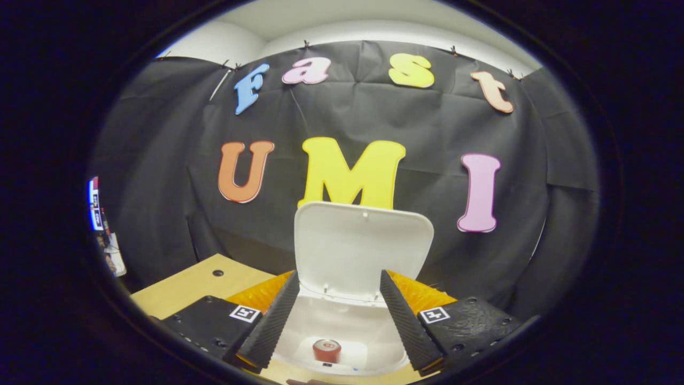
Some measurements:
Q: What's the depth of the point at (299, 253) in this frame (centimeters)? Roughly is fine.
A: about 24 cm
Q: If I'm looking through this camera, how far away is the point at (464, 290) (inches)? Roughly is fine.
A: about 20 in
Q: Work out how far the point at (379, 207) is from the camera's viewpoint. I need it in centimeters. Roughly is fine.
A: about 55 cm
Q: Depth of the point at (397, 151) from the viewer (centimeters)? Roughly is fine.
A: about 52 cm
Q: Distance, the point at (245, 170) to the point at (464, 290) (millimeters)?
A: about 1127 mm
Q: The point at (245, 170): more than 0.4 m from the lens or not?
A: yes
